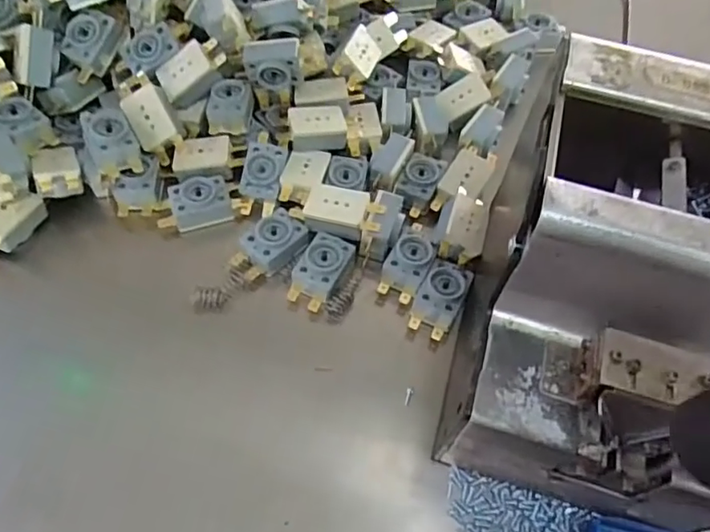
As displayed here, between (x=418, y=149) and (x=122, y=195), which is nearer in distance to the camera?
(x=122, y=195)

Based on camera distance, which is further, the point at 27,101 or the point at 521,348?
the point at 27,101

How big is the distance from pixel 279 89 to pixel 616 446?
0.309 m

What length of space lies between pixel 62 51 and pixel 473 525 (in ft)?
1.269

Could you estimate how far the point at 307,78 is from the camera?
0.401m

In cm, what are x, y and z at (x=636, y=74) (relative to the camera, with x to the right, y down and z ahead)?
(12.7, -8.7, 25.1)

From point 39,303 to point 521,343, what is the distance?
1.013ft

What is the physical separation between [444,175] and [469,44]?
14.5cm

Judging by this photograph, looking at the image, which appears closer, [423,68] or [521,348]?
[521,348]

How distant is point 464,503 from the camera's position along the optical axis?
0.284 metres

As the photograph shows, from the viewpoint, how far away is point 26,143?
1.186 ft

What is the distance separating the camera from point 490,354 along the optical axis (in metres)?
0.246

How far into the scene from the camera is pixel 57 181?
0.349 m

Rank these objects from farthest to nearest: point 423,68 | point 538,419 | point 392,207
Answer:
1. point 423,68
2. point 392,207
3. point 538,419

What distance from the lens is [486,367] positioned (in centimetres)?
24.3

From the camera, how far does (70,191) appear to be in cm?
35.3

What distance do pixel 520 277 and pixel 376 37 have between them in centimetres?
26.1

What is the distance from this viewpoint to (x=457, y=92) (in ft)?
1.377

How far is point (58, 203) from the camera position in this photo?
37.1 cm

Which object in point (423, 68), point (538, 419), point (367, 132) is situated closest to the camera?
point (538, 419)

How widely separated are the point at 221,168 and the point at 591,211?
251 millimetres

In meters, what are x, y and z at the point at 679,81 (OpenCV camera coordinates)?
(0.146, -0.083, 0.250)

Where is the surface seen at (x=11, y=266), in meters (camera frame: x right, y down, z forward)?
(-0.221, 0.000, 0.360)
